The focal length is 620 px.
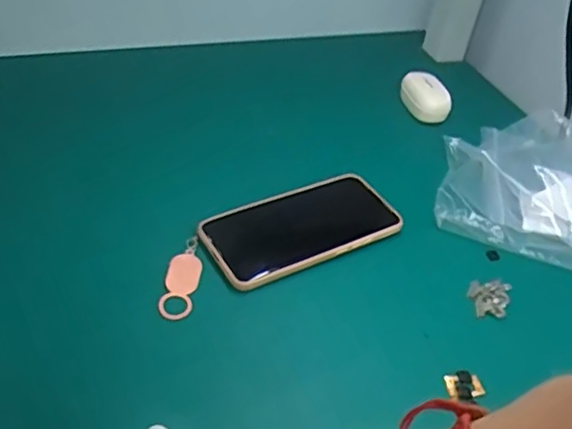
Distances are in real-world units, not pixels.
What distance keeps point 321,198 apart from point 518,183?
0.192 metres

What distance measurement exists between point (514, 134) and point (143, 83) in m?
0.356

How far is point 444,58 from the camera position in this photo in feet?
2.651

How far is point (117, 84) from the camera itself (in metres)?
0.538

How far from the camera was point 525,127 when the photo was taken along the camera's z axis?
0.611 m

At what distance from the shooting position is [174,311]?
442 millimetres

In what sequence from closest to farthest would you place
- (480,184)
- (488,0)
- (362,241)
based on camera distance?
(362,241) < (480,184) < (488,0)

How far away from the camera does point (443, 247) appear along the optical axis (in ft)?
1.790

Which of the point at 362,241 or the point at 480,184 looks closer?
the point at 362,241

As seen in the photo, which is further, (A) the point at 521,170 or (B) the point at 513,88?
(B) the point at 513,88

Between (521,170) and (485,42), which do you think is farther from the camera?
(485,42)

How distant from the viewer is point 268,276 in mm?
468

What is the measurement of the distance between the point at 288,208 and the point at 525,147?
9.83 inches

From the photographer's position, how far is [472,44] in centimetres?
82.4

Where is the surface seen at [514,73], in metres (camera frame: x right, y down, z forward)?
(0.319, -0.196, 0.867)

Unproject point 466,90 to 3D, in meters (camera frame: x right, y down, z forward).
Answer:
(0.214, -0.146, 0.735)

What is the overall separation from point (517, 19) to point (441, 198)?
0.389 m

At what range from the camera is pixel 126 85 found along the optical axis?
0.542 m

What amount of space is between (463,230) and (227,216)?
206 millimetres

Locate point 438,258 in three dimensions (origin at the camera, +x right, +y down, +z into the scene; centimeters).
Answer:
(13.6, 3.9, 55.1)

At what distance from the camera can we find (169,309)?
1.442ft

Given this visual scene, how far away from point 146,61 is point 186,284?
0.212m

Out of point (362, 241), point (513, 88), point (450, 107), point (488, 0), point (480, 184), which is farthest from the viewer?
point (513, 88)
